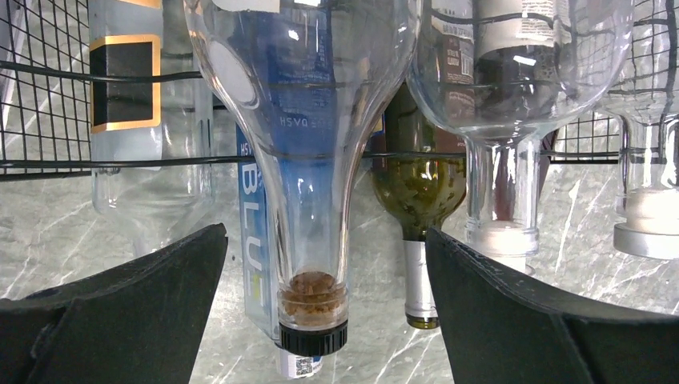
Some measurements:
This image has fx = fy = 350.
**How far does the TCP still need to travel forward to reach the level of the bottle @ (151,118) (centimeters)? A rough figure will do. Leave out the unit.**
7

**how far to the black cap from the fingertips
In centimeters, please. A rough figure will do. Leave out the unit.**
4

**pointing line of jaws within 4 cm of the bottle @ (151,118)**
No

